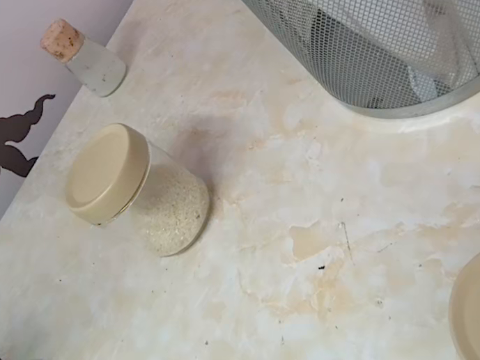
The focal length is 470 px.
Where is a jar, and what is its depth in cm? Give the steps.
Location: (132, 188)
Edges: (80, 152), (195, 240)
Size in pixels = sqrt((195 - 80)**2 + (240 - 152)**2) = 145 px
True size ~ 12.9 cm
Depth = focal length * true size / size in pixels = 470 * 12.9 / 145 = 41.8 cm
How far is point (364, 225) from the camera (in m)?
0.364
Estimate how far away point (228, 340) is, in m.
0.381
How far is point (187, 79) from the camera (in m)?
0.622
